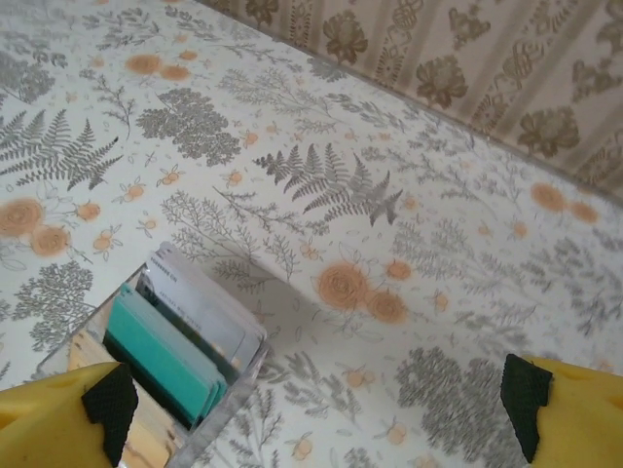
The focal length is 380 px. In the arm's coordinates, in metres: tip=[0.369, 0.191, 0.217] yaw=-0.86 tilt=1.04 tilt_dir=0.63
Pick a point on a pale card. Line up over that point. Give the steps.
Pale card: at (200, 306)
Spot straight below the gripper: (280, 450)
Offset right in the picture ≈ -0.057 m
Offset up in the picture ≈ 0.074 m
Picture right, in the arm's axes = (cos(yaw), sin(yaw)) = (cos(-0.86), sin(-0.86)) = (0.652, -0.758)
Picture up, in the arm's axes = (-sin(yaw), cos(yaw)) = (0.758, 0.652)
Move = offset right × picture right + offset up × picture up = -0.057 × (0.652, -0.758) + 0.074 × (0.758, 0.652) = (0.019, 0.091) m
Target = tip + move = (0.369, 0.191) + (0.019, 0.091) = (0.388, 0.282) m
Distance to move = √(0.019² + 0.091²) = 0.093 m
Lined up to begin with (within 0.02 m)? 0.093 ≥ 0.02, so no
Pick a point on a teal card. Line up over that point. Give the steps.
Teal card: at (161, 356)
Spot straight below the gripper: (280, 450)
Offset right in the picture ≈ -0.077 m
Offset up in the picture ≈ 0.045 m
Picture right, in the arm's axes = (cos(yaw), sin(yaw)) = (cos(-0.86), sin(-0.86)) = (0.652, -0.758)
Picture up, in the arm's axes = (-sin(yaw), cos(yaw)) = (0.758, 0.652)
Move = offset right × picture right + offset up × picture up = -0.077 × (0.652, -0.758) + 0.045 × (0.758, 0.652) = (-0.016, 0.088) m
Target = tip + move = (0.369, 0.191) + (-0.016, 0.088) = (0.353, 0.279) m
Distance to move = √((-0.016)² + 0.088²) = 0.089 m
Lined up to begin with (within 0.02 m)? 0.089 ≥ 0.02, so no
